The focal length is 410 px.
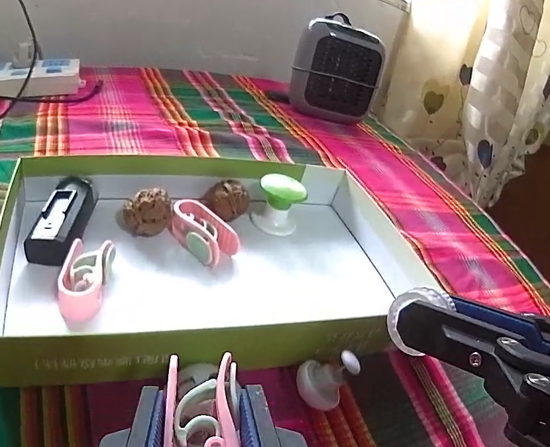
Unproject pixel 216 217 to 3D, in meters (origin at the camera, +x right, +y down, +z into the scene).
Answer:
(-0.036, -0.004, 0.249)

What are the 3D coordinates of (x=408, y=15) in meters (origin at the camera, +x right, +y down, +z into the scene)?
(0.291, -0.438, 0.746)

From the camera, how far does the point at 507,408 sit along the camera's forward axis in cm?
9.7

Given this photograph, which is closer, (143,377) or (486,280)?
(143,377)

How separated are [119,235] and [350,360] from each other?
15.3cm

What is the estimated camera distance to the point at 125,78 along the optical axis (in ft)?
1.60

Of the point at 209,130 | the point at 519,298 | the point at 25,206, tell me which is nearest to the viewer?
the point at 25,206

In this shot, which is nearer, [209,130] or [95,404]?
[95,404]

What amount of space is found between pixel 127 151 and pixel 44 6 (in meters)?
0.39

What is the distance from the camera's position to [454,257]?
1.125 ft

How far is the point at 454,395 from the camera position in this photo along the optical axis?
216 millimetres

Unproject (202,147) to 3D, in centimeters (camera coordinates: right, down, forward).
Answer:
(-6.4, -7.0, 36.5)

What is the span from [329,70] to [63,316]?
0.44 metres

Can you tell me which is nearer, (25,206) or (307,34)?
(25,206)

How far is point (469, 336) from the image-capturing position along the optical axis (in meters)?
0.13

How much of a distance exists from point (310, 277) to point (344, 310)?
0.03 meters

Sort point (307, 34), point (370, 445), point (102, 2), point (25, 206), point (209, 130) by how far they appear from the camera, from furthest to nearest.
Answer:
1. point (102, 2)
2. point (307, 34)
3. point (209, 130)
4. point (25, 206)
5. point (370, 445)

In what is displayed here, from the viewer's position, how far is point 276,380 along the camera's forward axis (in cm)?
18.9

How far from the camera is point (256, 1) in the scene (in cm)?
63.1

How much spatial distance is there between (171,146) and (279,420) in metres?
0.26

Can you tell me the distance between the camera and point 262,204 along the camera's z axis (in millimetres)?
306

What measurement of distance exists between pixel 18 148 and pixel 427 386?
13.77 inches

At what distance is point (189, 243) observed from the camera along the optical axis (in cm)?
23.8
